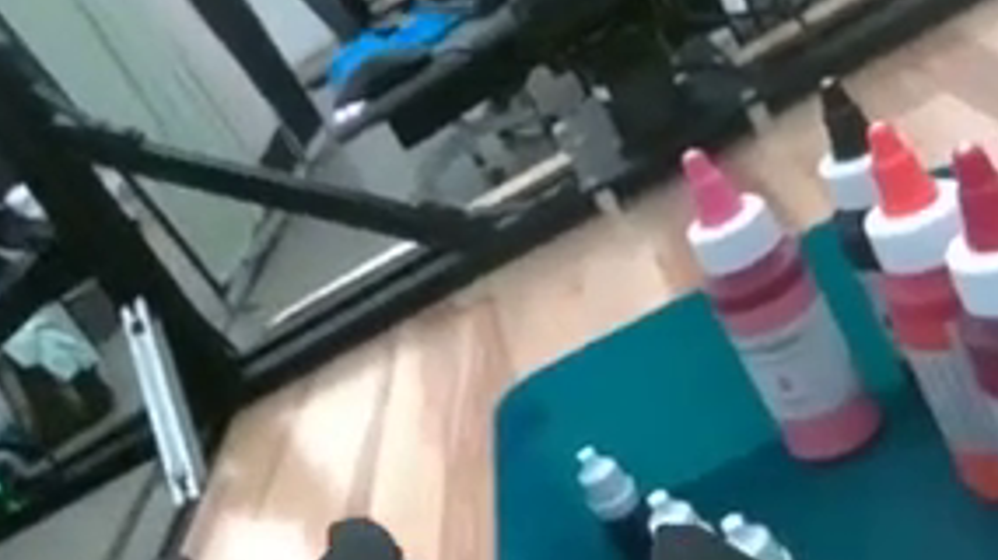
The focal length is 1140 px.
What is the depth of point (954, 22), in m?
0.679
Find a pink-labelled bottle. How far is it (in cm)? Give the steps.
Location: (772, 306)
Opposite edges: (696, 152), (842, 454)
Size in pixels = √((842 - 696)² + (454 - 152)²) = 335 px
True size ≈ 11.8 cm
Distance from the camera = focal length × true size / size in pixels = 1140 × 11.8 / 335 = 40.2 cm
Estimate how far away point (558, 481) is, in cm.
44.2
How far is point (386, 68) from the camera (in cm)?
124.4
